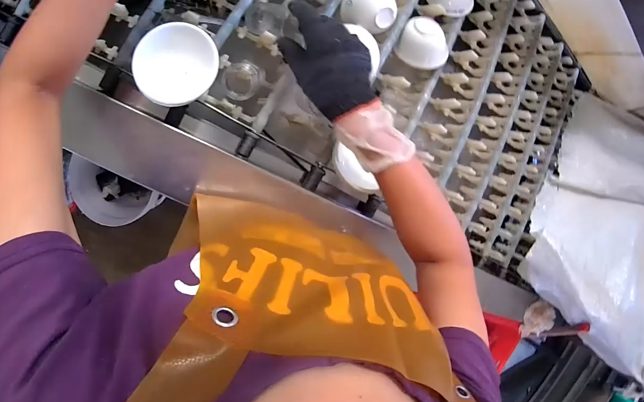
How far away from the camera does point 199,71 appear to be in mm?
313

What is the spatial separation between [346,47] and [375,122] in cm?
8.4

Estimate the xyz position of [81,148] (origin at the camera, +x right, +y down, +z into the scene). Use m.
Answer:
(-0.288, -0.061, 0.313)

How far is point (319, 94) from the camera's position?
329 mm

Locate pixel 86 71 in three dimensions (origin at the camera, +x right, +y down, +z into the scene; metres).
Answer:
(-0.292, -0.159, 0.308)

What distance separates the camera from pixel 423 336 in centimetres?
22.4

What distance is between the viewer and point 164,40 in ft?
0.937

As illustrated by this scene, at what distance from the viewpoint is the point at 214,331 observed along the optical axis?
169mm

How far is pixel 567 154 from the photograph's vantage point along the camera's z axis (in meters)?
0.666

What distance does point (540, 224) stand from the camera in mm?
642

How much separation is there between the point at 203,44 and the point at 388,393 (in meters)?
0.357

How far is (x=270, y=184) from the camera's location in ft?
1.326

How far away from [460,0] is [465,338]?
1.689 ft

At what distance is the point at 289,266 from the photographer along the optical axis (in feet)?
0.821

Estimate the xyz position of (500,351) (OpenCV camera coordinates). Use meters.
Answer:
(0.544, 0.460, 0.813)

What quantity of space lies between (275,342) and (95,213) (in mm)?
986
